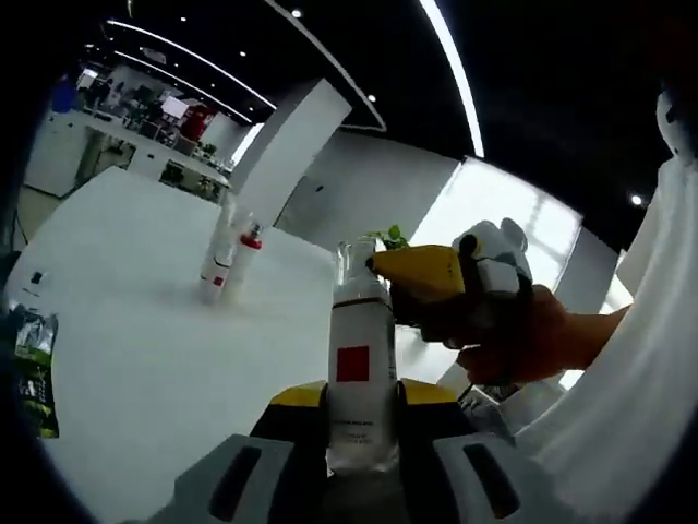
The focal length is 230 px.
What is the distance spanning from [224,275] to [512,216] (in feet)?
9.001

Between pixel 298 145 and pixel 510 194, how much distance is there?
2.651 metres

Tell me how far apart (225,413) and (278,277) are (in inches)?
19.43

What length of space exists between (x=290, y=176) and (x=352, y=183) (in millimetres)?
924

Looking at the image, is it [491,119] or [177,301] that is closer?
[177,301]

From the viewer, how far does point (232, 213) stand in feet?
1.080

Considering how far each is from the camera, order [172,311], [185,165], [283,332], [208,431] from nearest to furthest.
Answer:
[208,431], [172,311], [283,332], [185,165]

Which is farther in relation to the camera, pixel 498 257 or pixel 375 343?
pixel 498 257

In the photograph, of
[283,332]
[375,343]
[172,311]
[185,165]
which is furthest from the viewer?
[185,165]

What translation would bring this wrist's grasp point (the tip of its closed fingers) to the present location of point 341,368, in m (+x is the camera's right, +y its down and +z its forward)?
(-0.005, -0.010, -0.029)

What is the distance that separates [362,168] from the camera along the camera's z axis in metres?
3.135

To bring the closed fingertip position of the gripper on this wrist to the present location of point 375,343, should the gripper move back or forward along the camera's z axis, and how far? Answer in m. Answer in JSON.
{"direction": "back", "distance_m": 0.027}

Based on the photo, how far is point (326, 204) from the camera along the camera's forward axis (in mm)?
3300

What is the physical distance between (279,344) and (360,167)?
3.281 metres

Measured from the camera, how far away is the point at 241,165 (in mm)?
2488

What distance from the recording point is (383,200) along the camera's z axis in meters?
2.895

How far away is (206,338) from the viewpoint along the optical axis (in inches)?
10.47

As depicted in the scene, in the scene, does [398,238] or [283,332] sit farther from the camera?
[398,238]

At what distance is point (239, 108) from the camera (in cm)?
438.2

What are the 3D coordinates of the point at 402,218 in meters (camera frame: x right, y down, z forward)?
(0.532, -0.700, 2.738)

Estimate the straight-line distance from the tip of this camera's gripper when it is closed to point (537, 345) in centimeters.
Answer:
13.9

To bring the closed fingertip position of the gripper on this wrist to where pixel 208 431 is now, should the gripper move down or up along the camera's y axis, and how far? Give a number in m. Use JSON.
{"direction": "down", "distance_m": 0.103}

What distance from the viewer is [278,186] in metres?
2.652

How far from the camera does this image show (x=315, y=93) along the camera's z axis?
213.7cm

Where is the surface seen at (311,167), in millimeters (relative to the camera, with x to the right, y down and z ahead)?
(-833, -1873, 3619)

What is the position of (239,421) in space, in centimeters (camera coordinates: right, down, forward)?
(-13.0, 15.8, 18.9)

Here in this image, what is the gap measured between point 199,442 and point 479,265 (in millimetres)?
274
